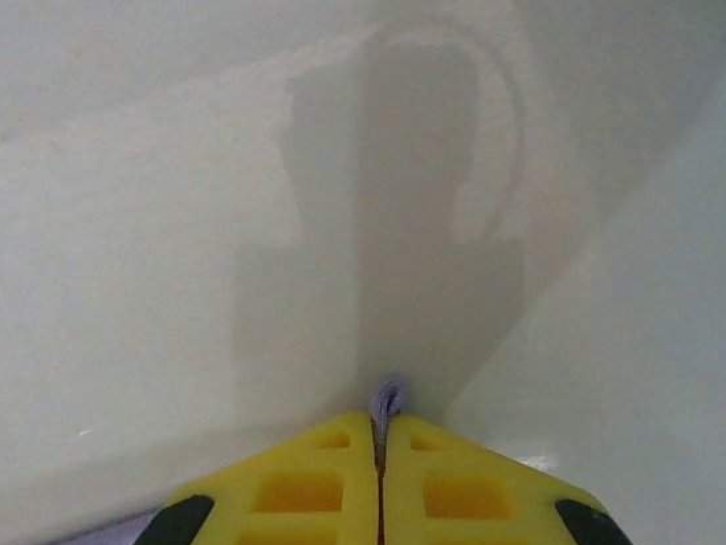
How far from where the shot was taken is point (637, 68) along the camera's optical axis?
78 mm

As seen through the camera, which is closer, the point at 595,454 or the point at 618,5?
the point at 618,5

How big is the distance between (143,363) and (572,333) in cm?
7.6

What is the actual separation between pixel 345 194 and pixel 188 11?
0.036 metres

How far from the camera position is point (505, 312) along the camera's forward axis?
9.0cm

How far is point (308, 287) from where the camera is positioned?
8.9 centimetres

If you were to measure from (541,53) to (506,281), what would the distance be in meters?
0.037

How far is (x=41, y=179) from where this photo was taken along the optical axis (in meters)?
0.085

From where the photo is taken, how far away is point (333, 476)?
0.073m

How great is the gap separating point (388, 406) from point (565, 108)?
57 mm

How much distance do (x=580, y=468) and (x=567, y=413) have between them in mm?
12

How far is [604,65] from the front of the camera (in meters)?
0.078

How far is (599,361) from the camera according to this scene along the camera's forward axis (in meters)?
0.092

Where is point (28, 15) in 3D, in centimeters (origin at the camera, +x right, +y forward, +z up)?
(-5.1, 7.8, 3.9)

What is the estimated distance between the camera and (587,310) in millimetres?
89

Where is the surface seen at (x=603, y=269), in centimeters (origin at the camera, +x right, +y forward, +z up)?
(4.1, 8.7, 0.0)

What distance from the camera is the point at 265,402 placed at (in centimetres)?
9.5

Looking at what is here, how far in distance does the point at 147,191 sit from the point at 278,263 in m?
0.024

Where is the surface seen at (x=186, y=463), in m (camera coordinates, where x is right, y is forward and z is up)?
(-0.033, 0.099, -0.036)
